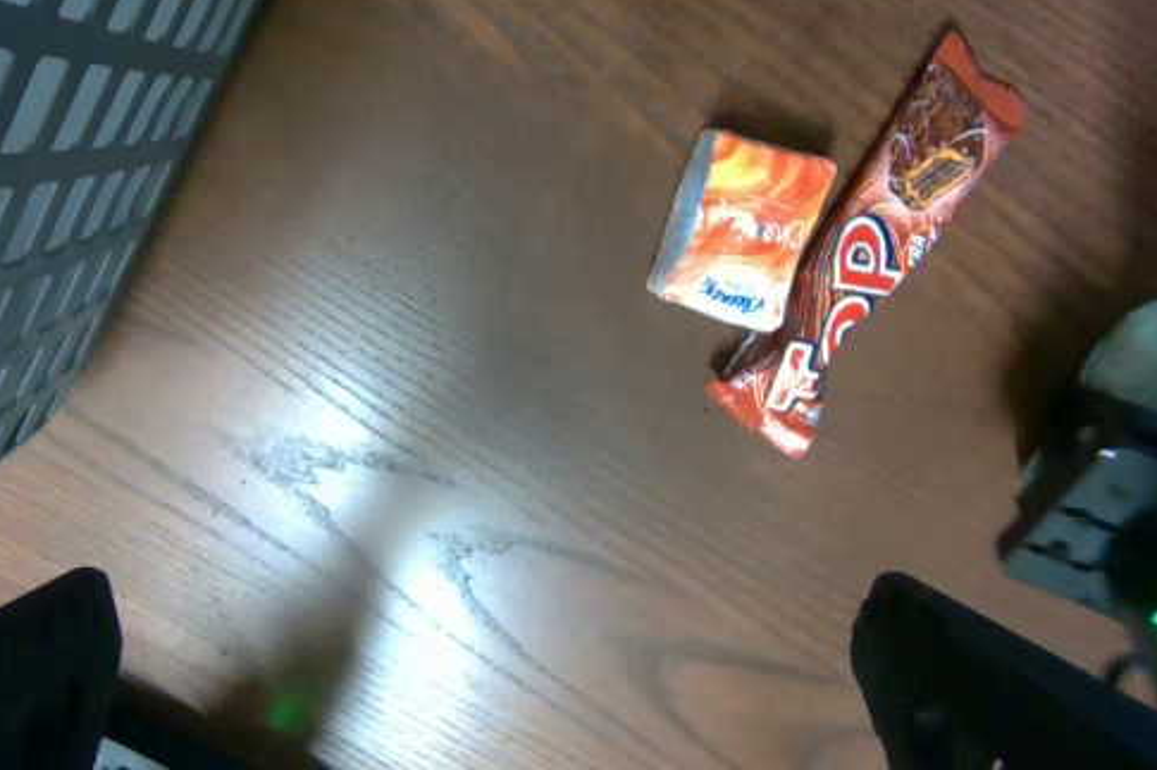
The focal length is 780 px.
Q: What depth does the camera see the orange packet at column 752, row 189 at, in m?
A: The camera is 0.309 meters from the orange packet at column 752, row 189.
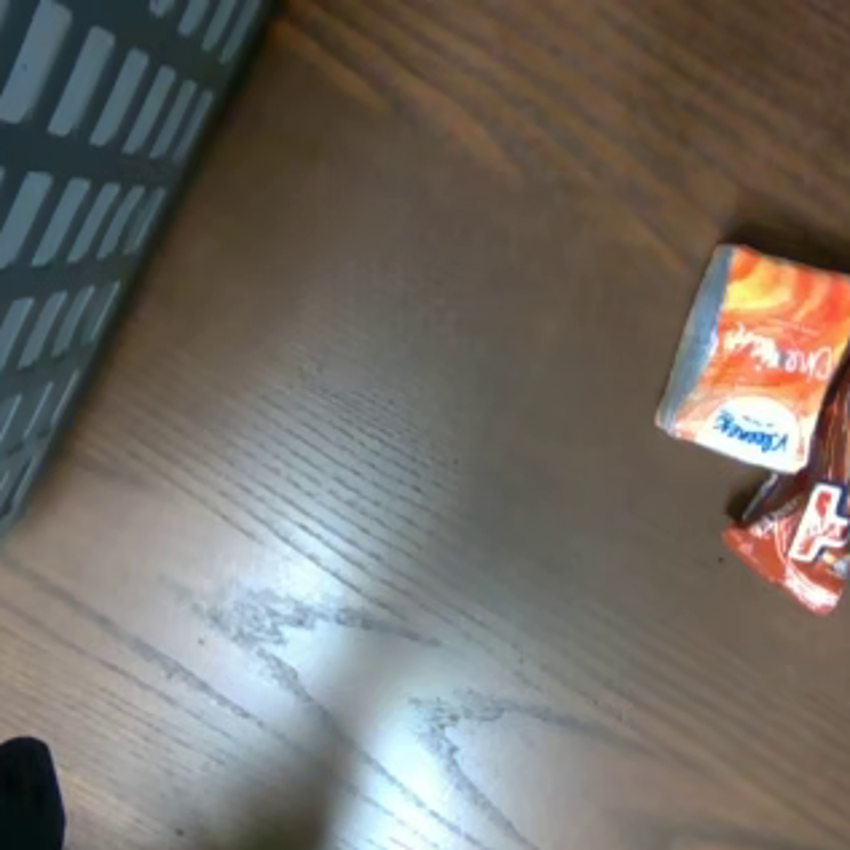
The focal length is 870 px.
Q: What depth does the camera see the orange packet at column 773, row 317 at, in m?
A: The camera is 0.309 meters from the orange packet at column 773, row 317.
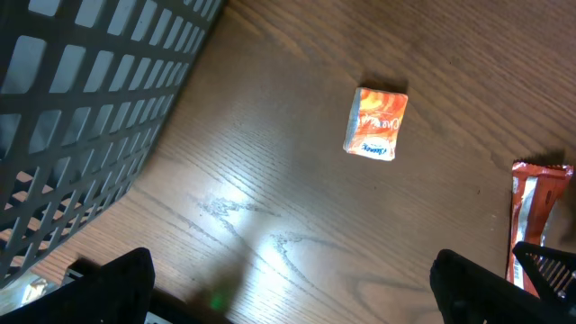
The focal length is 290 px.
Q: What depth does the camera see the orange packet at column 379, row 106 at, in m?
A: The camera is 0.314 meters from the orange packet at column 379, row 106.
